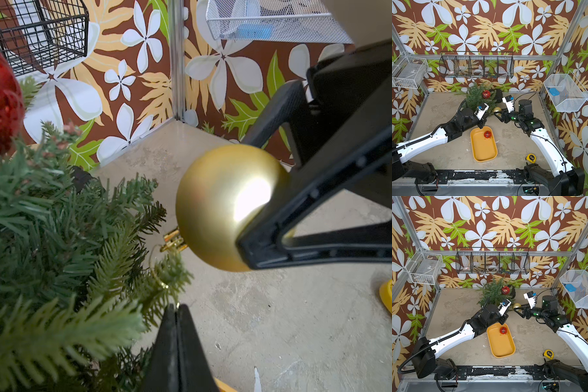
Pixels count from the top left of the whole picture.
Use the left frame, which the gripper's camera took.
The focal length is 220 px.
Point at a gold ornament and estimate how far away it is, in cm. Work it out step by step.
Location: (217, 207)
Edge pixels: (201, 259), (248, 146)
Size in pixels = √((248 - 201)² + (259 - 146)²) = 122 px
True size ≈ 5.2 cm
Distance from the camera = focal length · true size / size in pixels = 220 · 5.2 / 122 = 9.4 cm
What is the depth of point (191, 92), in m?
0.734
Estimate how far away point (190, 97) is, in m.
0.748
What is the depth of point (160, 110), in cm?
73.7
